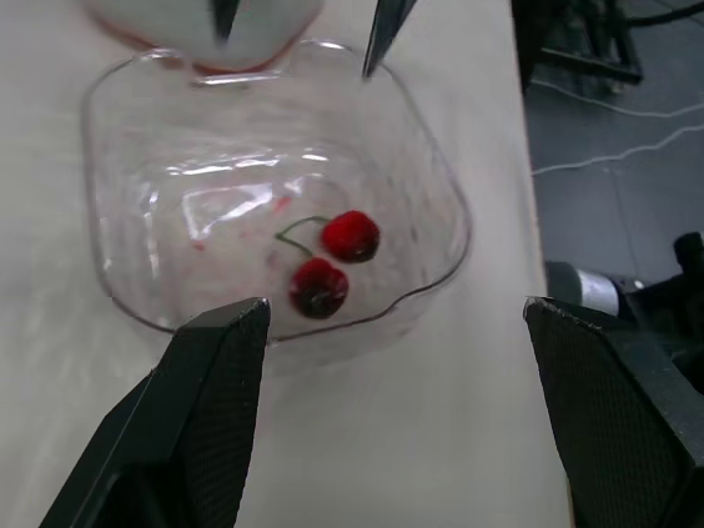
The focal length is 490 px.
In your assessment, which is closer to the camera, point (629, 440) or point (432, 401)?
point (629, 440)

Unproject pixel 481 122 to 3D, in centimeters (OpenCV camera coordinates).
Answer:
(9.8, -10.6, 37.3)

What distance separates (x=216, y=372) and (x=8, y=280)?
0.23 meters

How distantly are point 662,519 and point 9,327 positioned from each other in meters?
0.26

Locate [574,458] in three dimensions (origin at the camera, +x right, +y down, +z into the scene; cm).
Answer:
(3.7, 3.2, 8.0)

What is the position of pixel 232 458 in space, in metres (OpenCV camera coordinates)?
(-0.018, 0.030, 0.075)

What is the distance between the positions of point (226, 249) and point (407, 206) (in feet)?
0.38

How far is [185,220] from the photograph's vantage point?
278mm

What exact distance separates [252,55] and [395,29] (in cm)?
16.6

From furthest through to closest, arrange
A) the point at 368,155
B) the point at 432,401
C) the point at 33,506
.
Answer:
the point at 368,155 → the point at 432,401 → the point at 33,506

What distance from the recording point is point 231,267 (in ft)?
0.88

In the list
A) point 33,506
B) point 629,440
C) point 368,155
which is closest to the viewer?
point 629,440

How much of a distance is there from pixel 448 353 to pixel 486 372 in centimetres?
2.2

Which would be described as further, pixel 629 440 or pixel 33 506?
pixel 33 506

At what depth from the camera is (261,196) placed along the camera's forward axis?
29.7cm

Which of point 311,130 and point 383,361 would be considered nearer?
point 383,361

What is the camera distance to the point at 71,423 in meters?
0.21

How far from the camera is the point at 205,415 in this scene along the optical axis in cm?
6.5

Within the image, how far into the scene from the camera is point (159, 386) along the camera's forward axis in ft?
0.22

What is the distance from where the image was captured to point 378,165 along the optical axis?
1.073ft

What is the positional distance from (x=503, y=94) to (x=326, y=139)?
164mm

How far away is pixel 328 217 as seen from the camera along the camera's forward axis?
0.30 m

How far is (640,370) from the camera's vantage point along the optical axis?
6.7 cm
